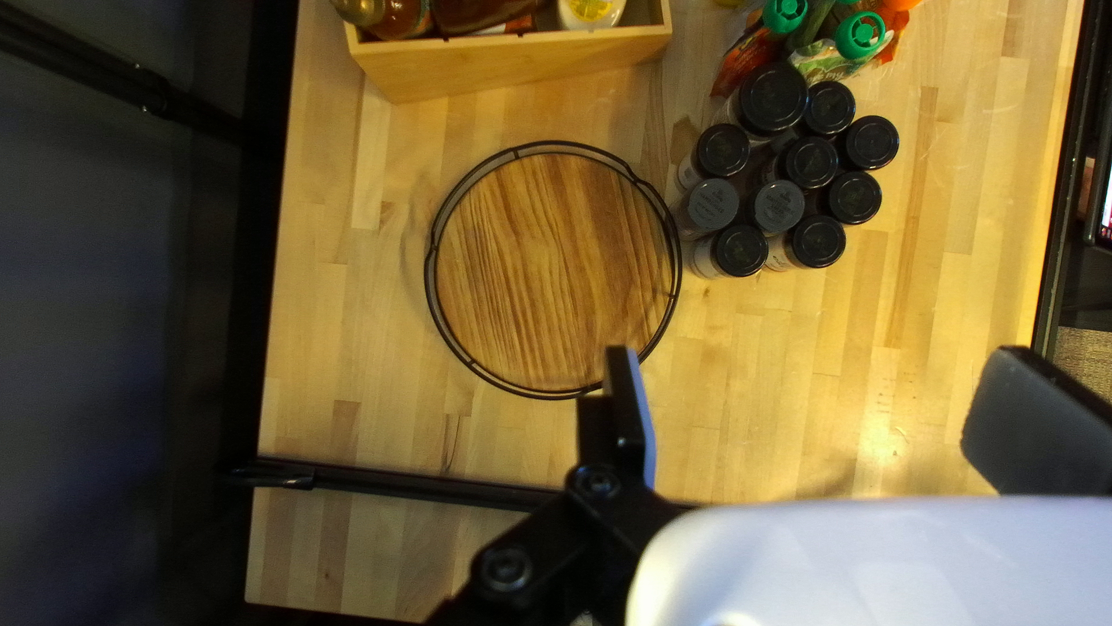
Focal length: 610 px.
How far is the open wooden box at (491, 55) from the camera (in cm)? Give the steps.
Physical span ≈ 27.1 cm
Endpoints: (361, 67), (669, 39)
Apparent span = sqrt((669 - 361)^2 + (67 - 39)^2) = 309 px
Depth = focal length * physical span / apparent span = 610 * 27.1 / 309 = 53.5 cm
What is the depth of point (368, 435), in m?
0.623
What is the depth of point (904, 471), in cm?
61.5
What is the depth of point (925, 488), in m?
0.615
